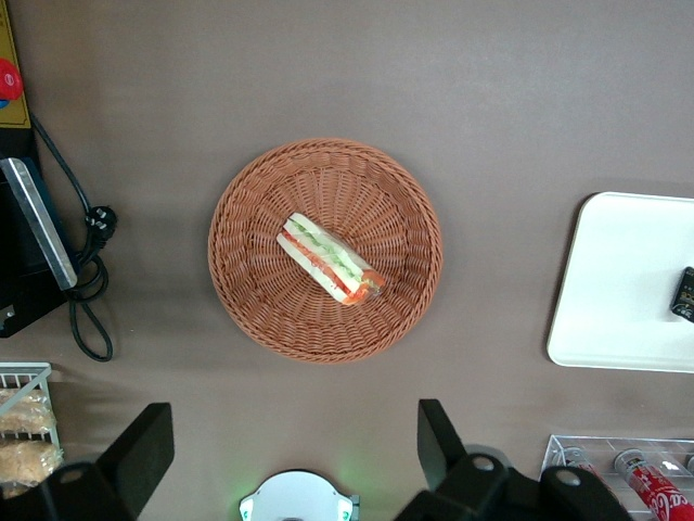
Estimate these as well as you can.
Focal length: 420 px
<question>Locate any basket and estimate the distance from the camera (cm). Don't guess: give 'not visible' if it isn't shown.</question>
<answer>251,294, 57.1 cm</answer>
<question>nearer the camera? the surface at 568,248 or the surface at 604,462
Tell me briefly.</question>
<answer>Closer: the surface at 568,248</answer>
